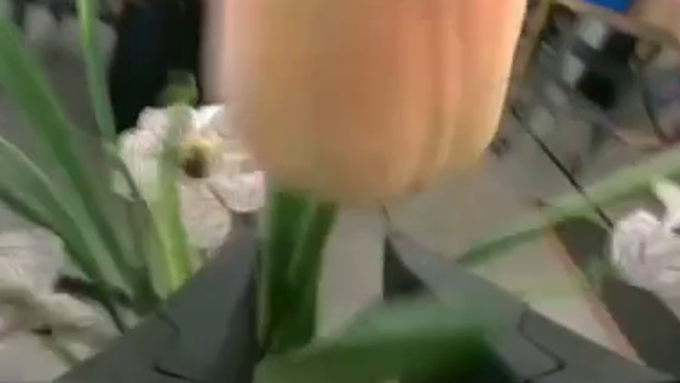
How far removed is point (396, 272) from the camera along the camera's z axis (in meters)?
0.10

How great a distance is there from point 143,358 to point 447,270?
0.05 m

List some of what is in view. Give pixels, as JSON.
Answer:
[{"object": "pale orange tulip", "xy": [382, 9]}]

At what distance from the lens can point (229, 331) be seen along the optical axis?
70 millimetres

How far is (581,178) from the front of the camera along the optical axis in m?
3.87

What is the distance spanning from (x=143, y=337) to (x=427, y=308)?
0.04m

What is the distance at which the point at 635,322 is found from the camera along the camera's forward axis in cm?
251.7

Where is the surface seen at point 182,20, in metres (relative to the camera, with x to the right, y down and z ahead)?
(-0.561, -0.609, 2.013)

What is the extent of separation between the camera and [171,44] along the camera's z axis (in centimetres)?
202.8

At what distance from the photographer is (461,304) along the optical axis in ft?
0.26

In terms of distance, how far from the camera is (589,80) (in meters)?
4.26

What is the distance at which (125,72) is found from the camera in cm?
204.1

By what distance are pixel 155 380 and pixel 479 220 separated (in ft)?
9.55

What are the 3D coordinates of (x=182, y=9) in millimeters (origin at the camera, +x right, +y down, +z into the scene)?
(-563, -650, 2018)
